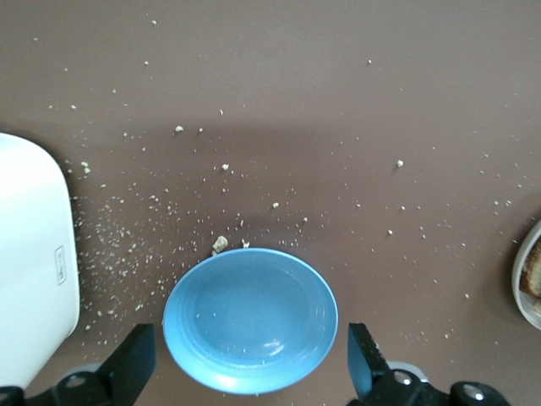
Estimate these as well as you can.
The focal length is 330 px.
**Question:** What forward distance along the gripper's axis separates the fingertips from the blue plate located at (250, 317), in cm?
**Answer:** The blue plate located at (250, 317) is 22 centimeters ahead.

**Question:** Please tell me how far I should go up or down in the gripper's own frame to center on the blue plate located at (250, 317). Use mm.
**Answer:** The up/down offset of the blue plate located at (250, 317) from the tool axis, in gripper coordinates, is 89 millimeters down.

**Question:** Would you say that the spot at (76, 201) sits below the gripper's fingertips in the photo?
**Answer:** No.

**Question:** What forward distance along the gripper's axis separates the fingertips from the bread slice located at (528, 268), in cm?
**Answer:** The bread slice located at (528, 268) is 21 centimeters ahead.

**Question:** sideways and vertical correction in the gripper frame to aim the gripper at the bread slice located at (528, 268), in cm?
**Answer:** To line the gripper up with the bread slice located at (528, 268) in its own frame, it should move 31 centimeters right and 3 centimeters down.

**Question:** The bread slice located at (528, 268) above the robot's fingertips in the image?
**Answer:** Yes.

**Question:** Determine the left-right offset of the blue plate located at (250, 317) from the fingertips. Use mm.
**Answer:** Close to 17 millimeters left.

